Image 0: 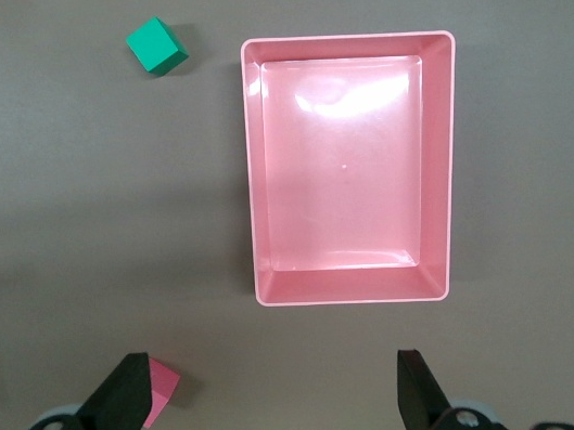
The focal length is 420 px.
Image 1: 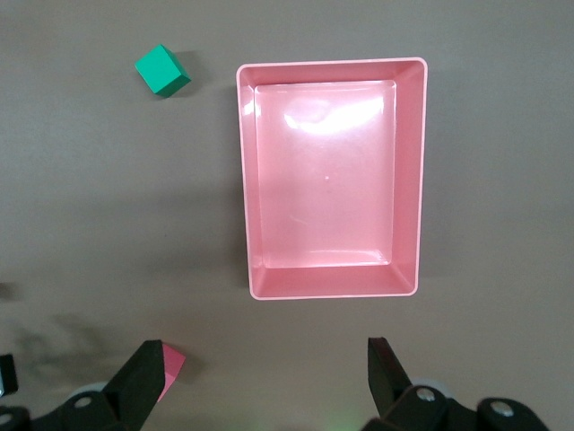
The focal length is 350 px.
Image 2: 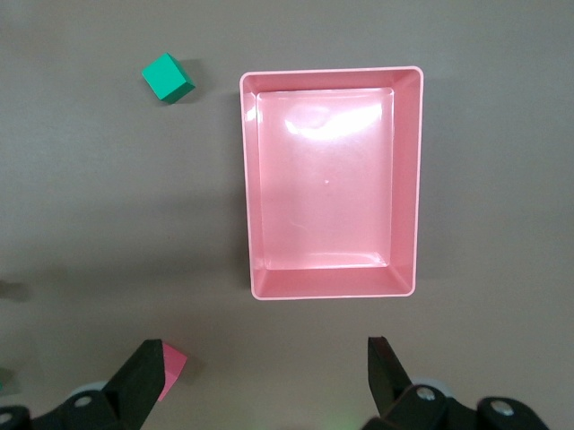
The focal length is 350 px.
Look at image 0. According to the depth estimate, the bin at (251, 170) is 499 millimetres from the camera.
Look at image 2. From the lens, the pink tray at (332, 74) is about 457 millimetres away.
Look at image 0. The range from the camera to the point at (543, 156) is 567 millimetres.
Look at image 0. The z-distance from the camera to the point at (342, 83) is 560 millimetres.
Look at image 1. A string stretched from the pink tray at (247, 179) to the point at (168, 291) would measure 274 millimetres.
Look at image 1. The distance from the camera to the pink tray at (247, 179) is 472 millimetres.
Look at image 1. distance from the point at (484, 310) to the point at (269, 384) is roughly 413 millimetres
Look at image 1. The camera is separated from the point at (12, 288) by 611 millimetres.
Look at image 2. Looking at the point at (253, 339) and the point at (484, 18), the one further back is the point at (253, 339).
